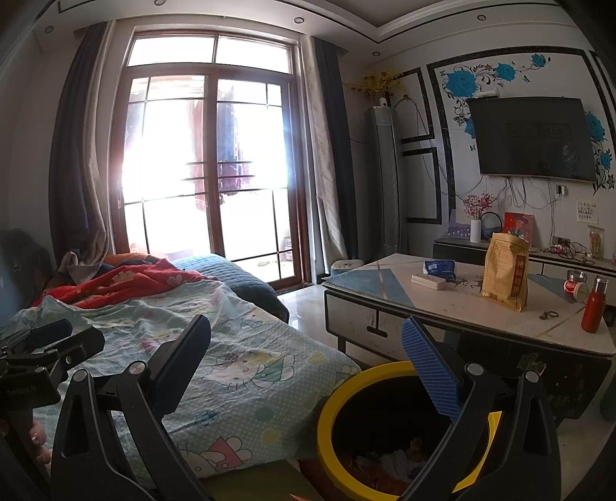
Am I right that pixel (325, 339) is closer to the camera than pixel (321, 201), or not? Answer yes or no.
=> yes
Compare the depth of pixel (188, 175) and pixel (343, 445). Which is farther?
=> pixel (188, 175)
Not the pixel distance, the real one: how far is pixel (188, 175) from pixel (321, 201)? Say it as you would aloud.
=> one hundred nineteen centimetres
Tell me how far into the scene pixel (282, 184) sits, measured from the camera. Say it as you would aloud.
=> two hundred twenty centimetres
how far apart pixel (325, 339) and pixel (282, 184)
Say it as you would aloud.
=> one hundred forty-eight centimetres
